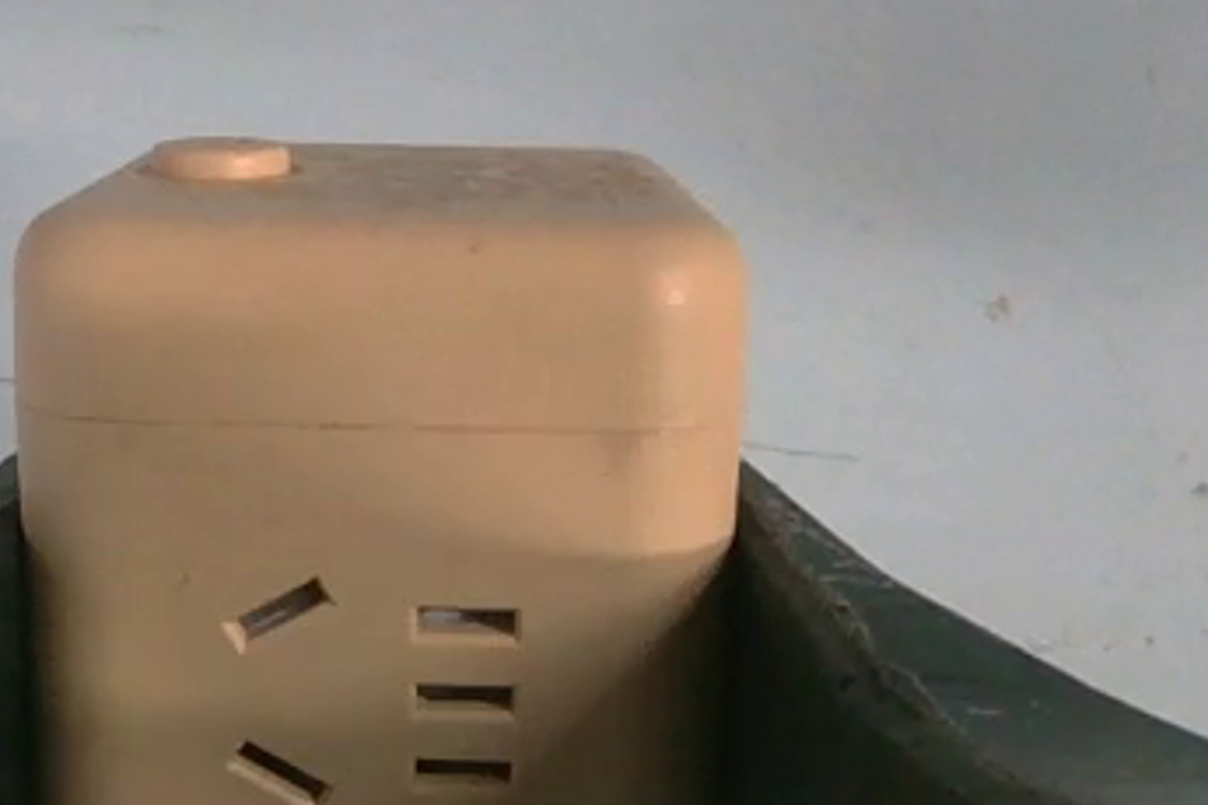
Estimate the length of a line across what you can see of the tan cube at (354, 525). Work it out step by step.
Actual size ≈ 5.3 cm
Opposite edges: (26, 516), (726, 537)
Apparent size = √((726 - 26)² + (537 - 516)²) = 700 px
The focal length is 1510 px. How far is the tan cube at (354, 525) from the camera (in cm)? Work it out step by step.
Distance = focal length × actual size / apparent size = 1510 × 5.3 / 700 = 11.4 cm
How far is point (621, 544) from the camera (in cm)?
11.2
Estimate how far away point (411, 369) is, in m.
0.111
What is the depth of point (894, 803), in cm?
8.7
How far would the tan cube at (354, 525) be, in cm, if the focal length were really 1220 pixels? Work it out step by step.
Distance = focal length × actual size / apparent size = 1220 × 5.3 / 700 = 9.2 cm
